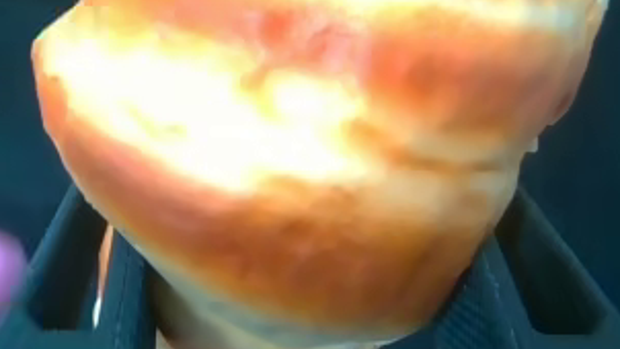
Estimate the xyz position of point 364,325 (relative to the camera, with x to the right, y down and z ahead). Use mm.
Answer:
(6, 17, 78)

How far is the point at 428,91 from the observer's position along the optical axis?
68mm

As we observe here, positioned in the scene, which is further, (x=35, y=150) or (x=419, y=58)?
(x=35, y=150)

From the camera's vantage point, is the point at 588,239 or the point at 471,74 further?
the point at 588,239

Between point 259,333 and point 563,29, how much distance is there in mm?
49

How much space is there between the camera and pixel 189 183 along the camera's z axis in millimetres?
69

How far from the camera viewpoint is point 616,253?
24.5 cm

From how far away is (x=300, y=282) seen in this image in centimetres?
7.3

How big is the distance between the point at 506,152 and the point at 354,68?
0.072 feet

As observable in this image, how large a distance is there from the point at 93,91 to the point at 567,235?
0.207 meters

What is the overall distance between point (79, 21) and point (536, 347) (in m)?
0.064

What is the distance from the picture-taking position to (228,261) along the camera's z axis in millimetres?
71

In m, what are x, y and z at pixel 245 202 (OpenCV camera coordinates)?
(-0.007, 0.003, 0.069)

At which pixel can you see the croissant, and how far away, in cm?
(343,64), 6.8 cm

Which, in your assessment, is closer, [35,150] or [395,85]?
[395,85]

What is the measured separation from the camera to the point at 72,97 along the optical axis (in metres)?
0.074

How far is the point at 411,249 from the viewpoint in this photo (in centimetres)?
7.4

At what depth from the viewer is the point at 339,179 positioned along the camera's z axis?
0.070m
